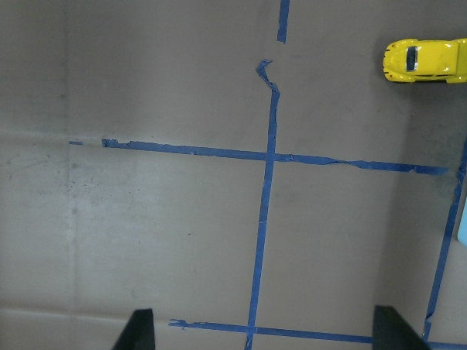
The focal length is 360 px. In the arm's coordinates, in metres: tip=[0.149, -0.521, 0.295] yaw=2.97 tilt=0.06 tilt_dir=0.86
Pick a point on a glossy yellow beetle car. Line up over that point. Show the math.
Glossy yellow beetle car: at (413, 60)
Going straight down, the gripper lands at: (251, 198)
Gap right in the image ≈ 0.179 m
Gap up in the image ≈ 0.159 m
Image right, in the arm's axes = (cos(yaw), sin(yaw)) = (cos(2.97), sin(2.97)) = (-0.985, 0.171)
Image up, in the arm's axes = (-sin(yaw), cos(yaw)) = (-0.171, -0.985)
Move = gap right × image right + gap up × image up = 0.179 × (-0.985, 0.171) + 0.159 × (-0.171, -0.985) = (-0.204, -0.126) m
Target = tip + move = (0.149, -0.521) + (-0.204, -0.126) = (-0.055, -0.647) m
Length of the move = √((-0.204)² + (-0.126)²) = 0.240 m
Lined up before the move (within 0.02 m)? 0.240 ≥ 0.02, so no
